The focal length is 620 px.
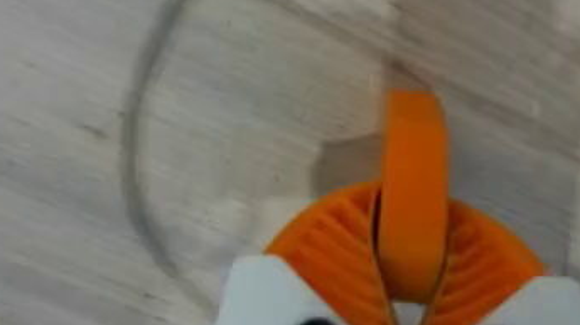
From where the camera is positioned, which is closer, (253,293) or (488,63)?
(253,293)

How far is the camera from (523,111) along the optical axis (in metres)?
0.230

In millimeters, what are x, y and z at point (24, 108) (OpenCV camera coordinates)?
(-99, -20, 254)

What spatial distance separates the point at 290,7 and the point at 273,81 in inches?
1.12

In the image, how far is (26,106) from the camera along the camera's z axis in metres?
0.254

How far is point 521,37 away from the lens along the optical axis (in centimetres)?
22.1

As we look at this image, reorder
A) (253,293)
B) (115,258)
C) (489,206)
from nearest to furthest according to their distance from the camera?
1. (253,293)
2. (489,206)
3. (115,258)

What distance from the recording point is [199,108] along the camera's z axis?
24.6 cm

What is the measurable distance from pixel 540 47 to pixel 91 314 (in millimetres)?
220

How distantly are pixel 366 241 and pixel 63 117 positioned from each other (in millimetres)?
141

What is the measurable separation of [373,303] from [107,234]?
0.148m

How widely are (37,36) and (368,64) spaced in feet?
0.396

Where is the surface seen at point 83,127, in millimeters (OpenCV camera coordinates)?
(-78, -13, 254)

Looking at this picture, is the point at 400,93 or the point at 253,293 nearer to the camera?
the point at 253,293

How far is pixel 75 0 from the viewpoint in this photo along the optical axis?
0.778 feet

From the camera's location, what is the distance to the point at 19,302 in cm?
28.8

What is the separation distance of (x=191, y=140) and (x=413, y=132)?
0.101 m

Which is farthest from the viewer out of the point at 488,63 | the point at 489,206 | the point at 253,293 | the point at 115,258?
the point at 115,258

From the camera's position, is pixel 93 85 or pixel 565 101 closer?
pixel 565 101

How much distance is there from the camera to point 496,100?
23.0 centimetres

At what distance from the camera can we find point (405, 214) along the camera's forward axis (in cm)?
17.2

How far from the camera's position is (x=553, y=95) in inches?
8.92

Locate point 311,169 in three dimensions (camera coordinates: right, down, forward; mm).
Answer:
(9, 3, 249)
